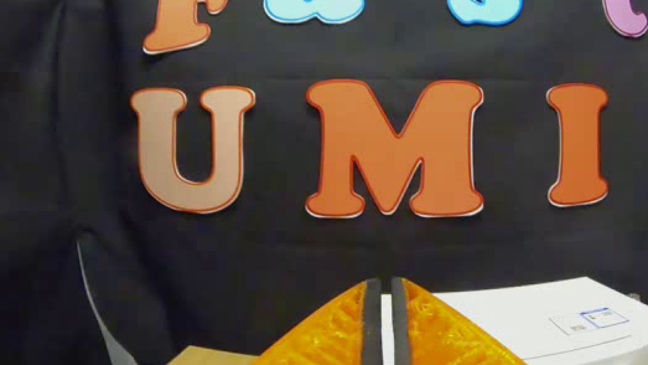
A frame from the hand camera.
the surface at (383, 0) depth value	29.8 in
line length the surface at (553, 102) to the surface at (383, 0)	17.5 in
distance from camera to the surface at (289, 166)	31.2 in
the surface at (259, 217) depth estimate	32.0 in
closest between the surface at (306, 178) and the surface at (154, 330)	The surface at (306, 178)
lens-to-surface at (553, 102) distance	27.7 in
